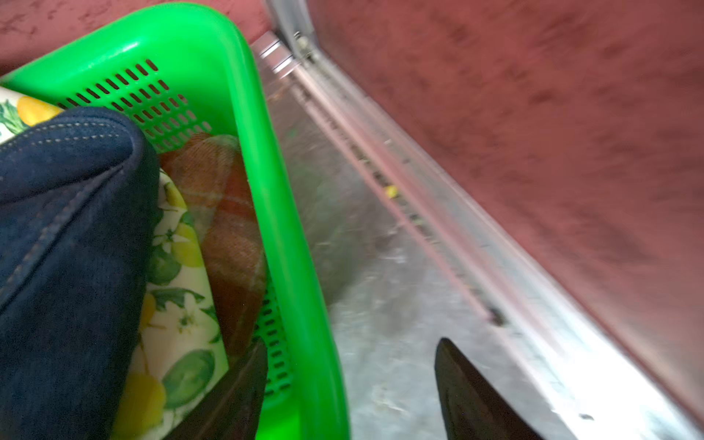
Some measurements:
Turning the photo upside down by spinning it 180 degrees, on which side would the cloth seen at (79, 168) appear, right or left?
Answer:
Right
If only the left half of the picture were kept, would the part of the cloth seen at (79, 168) be cropped out?
Answer:
No
